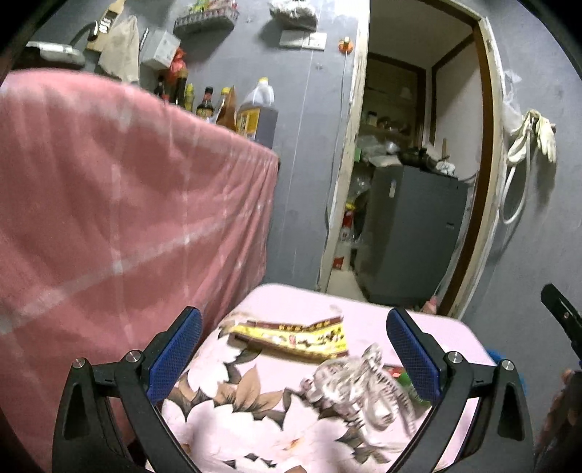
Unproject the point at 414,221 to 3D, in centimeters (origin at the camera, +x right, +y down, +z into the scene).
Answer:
(67.6, -13.2, 109.9)

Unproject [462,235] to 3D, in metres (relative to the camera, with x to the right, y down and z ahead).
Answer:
(1.032, -0.058, 1.061)

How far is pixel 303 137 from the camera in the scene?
0.703 metres

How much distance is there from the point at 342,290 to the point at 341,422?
1.325 metres

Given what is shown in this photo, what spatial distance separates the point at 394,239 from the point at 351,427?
1127 millimetres

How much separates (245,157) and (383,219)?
1.089 m

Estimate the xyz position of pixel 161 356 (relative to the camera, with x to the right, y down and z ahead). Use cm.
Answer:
(-4.9, 4.2, 6.6)

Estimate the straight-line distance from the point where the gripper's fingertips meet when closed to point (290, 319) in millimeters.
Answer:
207

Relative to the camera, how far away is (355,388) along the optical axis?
16.8cm

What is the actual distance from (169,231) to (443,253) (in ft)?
4.634

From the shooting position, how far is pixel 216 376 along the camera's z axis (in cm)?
19.4

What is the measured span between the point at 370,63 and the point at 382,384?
2.451 meters

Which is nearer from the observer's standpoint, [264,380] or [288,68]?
[264,380]

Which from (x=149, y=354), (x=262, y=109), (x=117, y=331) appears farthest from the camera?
(x=262, y=109)

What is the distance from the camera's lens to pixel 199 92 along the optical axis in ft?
2.185

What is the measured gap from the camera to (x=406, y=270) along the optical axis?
1190 mm

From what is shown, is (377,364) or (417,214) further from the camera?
(417,214)

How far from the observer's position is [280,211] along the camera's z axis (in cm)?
78.7

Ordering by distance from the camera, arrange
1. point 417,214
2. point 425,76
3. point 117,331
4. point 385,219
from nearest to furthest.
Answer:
point 117,331
point 417,214
point 385,219
point 425,76

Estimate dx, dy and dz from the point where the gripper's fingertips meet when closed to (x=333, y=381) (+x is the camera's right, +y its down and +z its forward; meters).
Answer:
(0.037, 0.086, 0.038)

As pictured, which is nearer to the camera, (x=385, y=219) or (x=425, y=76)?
(x=385, y=219)

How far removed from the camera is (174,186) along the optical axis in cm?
18.7

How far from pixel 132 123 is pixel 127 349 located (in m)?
0.173

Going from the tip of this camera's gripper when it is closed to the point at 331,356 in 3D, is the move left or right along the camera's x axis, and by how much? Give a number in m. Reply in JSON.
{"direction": "right", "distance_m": 0.048}

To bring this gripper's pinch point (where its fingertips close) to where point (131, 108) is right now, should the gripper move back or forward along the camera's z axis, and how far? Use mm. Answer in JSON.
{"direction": "back", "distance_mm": 29}

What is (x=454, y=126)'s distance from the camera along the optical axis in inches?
45.74

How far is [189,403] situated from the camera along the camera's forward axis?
0.499 ft
